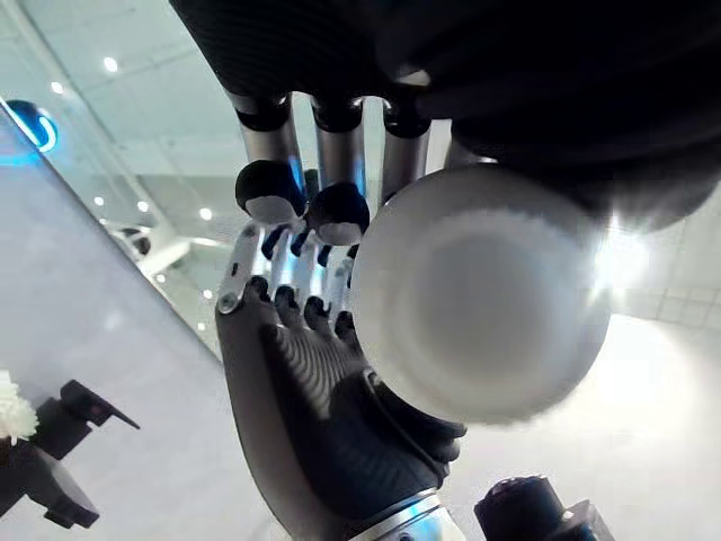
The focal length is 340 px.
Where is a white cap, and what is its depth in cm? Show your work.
Position in the image: (481, 316)
Edges: (463, 168), (494, 421)
Span in the image = √((494 − 463)² + (421 − 168)²) = 255 px
Real span ≈ 5.2 cm
Depth = focal length × real span / span in the image = 340 × 5.2 / 255 = 6.9 cm
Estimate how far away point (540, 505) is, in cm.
9.2
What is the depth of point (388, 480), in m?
0.10
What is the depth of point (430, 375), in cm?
7.2
